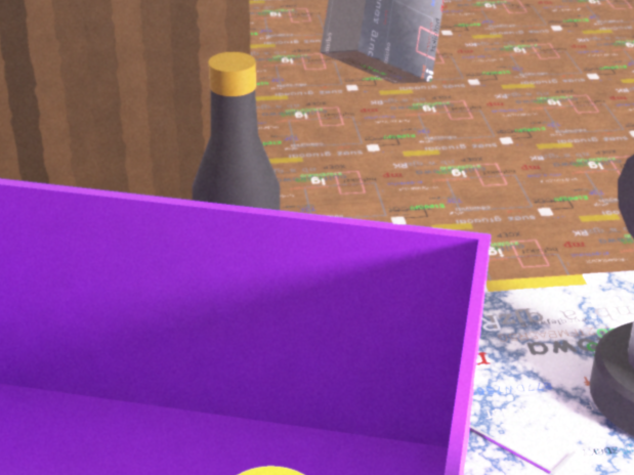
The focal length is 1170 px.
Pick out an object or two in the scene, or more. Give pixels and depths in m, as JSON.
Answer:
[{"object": "hex key", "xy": [522, 456], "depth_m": 0.775}]

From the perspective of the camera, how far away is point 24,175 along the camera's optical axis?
2335mm

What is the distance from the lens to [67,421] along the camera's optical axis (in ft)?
2.619

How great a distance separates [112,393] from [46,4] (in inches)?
58.31

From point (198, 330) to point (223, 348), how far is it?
0.83 inches

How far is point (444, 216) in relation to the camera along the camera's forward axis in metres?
2.417

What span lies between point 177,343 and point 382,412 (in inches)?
5.63

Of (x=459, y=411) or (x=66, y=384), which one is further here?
(x=66, y=384)

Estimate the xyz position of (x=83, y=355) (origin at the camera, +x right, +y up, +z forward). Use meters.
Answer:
(-0.159, -0.081, 0.800)

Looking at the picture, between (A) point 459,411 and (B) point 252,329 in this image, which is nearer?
(A) point 459,411

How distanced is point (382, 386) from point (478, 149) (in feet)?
6.371

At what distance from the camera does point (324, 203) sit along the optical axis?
2.455m

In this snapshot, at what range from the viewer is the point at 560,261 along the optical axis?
228.4 cm

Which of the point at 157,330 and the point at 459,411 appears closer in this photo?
the point at 459,411

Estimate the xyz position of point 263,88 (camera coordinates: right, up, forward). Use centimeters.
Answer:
(-13.2, 36.9, 290.6)

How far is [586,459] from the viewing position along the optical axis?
2.551 ft

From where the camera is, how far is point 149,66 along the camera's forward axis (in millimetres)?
2241

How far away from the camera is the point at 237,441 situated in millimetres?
783
